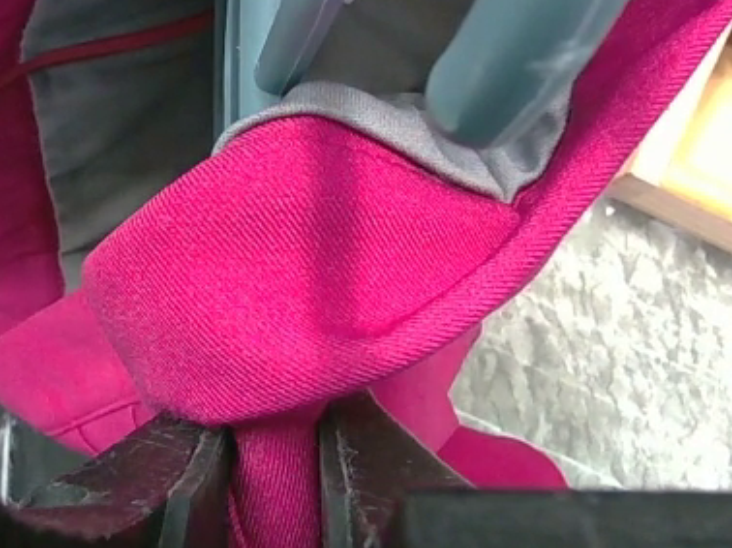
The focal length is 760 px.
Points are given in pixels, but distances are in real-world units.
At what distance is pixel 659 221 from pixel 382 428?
0.39m

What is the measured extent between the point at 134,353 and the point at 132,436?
0.037 feet

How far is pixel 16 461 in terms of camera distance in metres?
0.42

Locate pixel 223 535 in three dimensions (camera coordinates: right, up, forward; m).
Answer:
(-0.017, -0.031, 0.090)

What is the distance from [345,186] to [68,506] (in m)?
0.05

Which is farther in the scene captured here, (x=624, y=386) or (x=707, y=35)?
(x=624, y=386)

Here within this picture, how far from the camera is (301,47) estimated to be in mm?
98

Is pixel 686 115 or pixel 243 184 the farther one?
pixel 686 115

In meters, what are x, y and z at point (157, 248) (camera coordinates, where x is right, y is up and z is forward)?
(-0.026, 0.003, 0.094)

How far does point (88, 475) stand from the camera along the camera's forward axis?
0.08 meters

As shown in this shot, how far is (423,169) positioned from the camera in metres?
0.10

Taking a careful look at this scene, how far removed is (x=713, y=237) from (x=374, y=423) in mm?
382

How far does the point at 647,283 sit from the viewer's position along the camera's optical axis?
1.447 feet

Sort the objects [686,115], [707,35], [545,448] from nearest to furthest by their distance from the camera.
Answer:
[707,35]
[686,115]
[545,448]

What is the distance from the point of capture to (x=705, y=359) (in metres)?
0.44

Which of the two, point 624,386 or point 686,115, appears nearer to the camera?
point 686,115

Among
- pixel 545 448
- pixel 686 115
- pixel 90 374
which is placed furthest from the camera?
pixel 545 448

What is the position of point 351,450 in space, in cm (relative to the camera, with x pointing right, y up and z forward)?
(-0.2, -2.1, 9.0)

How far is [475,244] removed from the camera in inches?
3.71

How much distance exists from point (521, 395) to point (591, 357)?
4.5 centimetres

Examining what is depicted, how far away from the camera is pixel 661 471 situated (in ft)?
1.43

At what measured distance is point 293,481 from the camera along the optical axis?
0.10 m
